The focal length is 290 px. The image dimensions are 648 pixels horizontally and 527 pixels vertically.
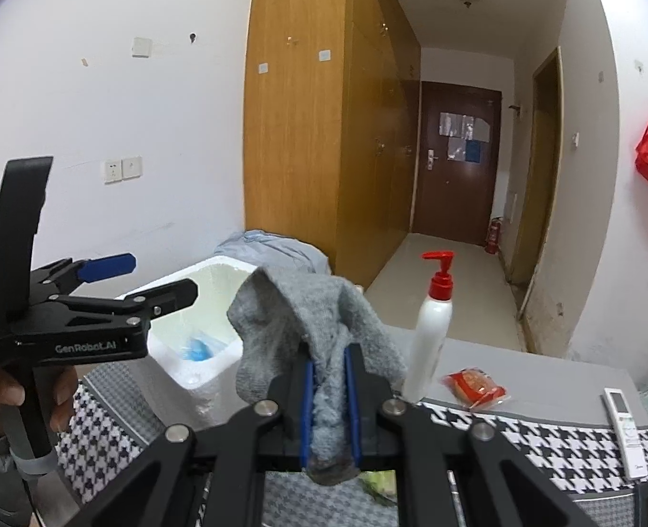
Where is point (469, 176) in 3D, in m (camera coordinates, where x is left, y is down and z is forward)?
(-1.800, -1.100, 3.194)

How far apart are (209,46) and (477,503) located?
1.640 m

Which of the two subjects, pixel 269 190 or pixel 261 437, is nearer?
pixel 261 437

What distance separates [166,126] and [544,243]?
229.6 cm

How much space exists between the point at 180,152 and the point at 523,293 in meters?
2.706

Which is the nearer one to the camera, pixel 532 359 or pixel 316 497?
pixel 316 497

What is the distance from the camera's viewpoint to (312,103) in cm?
126.9

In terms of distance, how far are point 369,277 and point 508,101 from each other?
2854 millimetres

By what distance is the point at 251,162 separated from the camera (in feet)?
5.021

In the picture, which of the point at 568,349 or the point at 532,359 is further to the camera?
the point at 568,349

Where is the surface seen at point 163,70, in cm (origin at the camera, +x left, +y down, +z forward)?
(68.8, -83.8, 91.2)

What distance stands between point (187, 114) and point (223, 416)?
1.348 meters

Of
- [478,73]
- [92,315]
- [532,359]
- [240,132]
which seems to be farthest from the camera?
[478,73]

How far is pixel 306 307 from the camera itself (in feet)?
0.360

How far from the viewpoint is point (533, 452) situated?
23.2 centimetres

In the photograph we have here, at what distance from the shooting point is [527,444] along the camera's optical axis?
0.246 meters

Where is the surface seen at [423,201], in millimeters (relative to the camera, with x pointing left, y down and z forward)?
(-1279, -813, 3561)

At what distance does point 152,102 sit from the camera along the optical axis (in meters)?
0.925

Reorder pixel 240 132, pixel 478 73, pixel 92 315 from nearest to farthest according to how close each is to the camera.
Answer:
pixel 92 315 → pixel 240 132 → pixel 478 73

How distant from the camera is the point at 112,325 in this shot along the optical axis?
0.115m

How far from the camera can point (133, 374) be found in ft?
0.873

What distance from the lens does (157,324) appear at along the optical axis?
291mm

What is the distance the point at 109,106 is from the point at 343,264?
1406 mm
